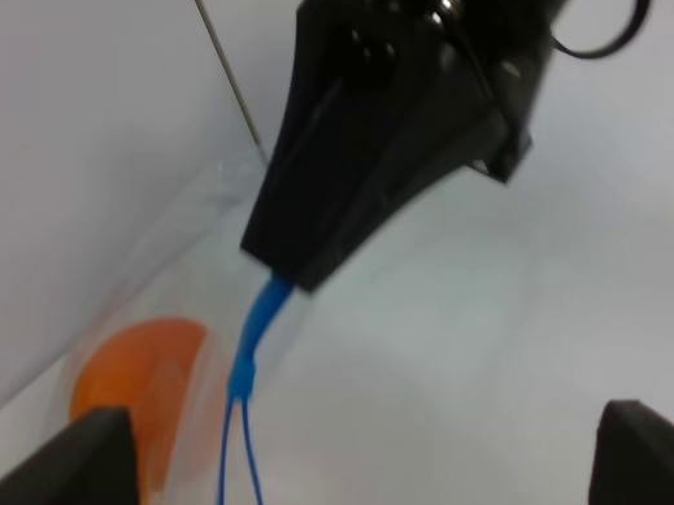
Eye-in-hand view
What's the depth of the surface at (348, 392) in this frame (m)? 0.431 meters
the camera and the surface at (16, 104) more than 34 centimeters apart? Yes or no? yes
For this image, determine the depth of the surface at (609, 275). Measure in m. 0.434 meters
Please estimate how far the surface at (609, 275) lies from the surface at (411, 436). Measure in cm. 14.3 centimeters
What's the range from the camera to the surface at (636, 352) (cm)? 39.9 centimeters
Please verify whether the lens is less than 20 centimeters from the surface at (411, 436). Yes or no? no
